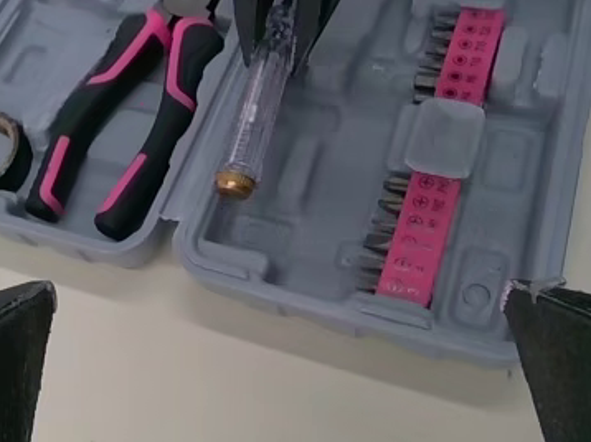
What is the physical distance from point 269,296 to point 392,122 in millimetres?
82

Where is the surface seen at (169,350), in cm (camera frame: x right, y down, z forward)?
(-4.2, 4.3, 21.1)

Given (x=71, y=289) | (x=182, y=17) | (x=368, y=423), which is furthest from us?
(x=182, y=17)

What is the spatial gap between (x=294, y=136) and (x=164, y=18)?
0.081m

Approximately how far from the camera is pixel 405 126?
233 millimetres

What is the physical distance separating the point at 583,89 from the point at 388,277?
0.315 ft

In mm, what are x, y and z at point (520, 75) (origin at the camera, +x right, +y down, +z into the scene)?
(79, -51, 241)

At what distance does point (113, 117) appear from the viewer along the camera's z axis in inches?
10.01

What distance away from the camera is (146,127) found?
249mm

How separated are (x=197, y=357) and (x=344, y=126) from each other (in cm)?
9.8

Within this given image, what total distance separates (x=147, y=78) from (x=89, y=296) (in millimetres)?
94

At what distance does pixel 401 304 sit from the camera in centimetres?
19.5

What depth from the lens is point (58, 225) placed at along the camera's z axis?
23.4cm

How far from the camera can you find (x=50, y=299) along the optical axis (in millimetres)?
94

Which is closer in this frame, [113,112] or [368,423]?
[368,423]

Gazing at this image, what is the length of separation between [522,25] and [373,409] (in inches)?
6.05

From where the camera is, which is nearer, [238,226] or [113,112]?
[238,226]

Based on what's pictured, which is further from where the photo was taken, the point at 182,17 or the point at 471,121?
the point at 182,17

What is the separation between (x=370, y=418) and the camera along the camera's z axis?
0.645 feet

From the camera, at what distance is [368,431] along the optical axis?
19.5 cm

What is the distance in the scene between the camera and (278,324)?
214 mm

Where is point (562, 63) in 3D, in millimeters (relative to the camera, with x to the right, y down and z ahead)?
(93, -55, 240)

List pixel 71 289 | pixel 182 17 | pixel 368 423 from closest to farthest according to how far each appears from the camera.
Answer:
pixel 368 423
pixel 71 289
pixel 182 17
